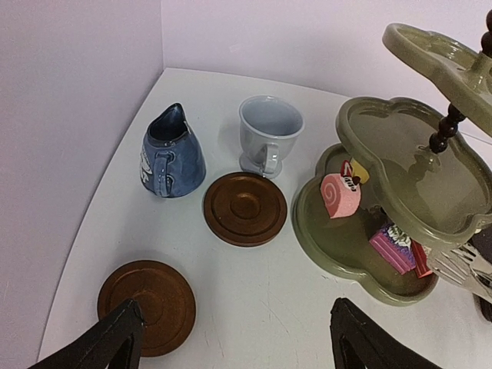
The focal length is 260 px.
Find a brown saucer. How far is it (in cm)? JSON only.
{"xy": [163, 294], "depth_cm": 25.8}
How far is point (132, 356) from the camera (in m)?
0.078
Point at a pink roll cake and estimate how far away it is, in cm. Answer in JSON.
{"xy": [340, 194], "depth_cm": 32.0}
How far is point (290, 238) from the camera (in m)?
0.326
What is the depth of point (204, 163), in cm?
38.0
